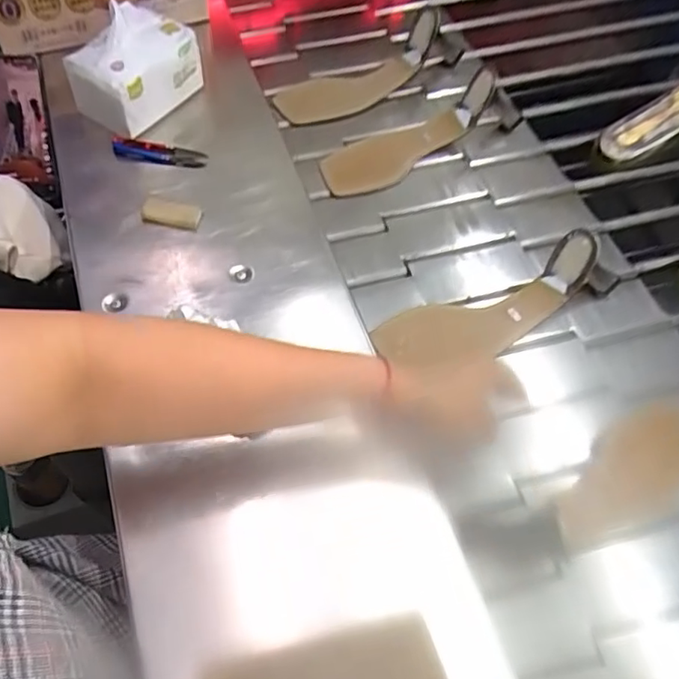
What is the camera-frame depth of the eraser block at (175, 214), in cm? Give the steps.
Opposite edges: (141, 208), (201, 221)
Actual size parallel to the image plane: about 6.3 cm
Size in pixels = sqrt((201 - 141)^2 + (221 - 208)^2) = 61 px
Focal length: about 570 px
Distance from the camera = focal length * actual size / size in pixels = 570 * 6.3 / 61 = 58.9 cm
